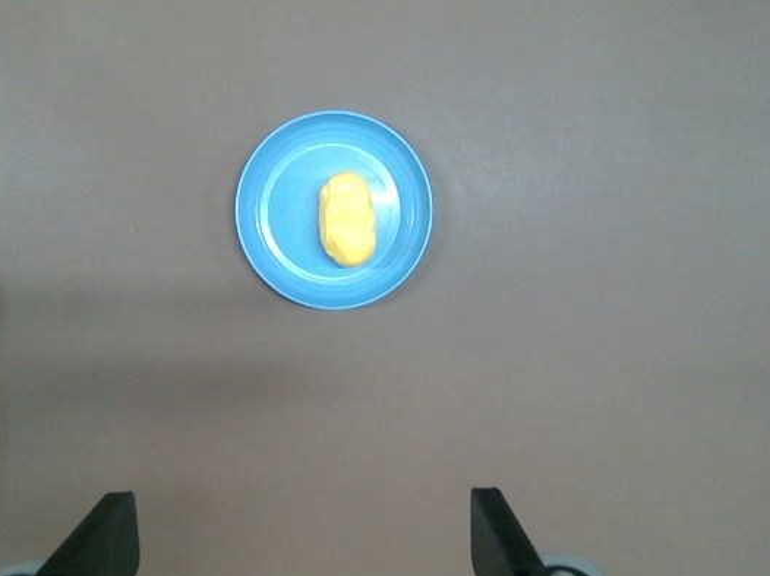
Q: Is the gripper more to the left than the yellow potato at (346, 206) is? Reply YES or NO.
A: YES
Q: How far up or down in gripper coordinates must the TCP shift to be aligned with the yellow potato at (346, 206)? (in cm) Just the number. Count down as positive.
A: -9.7
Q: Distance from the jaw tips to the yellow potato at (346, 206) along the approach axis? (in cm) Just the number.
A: 38.4
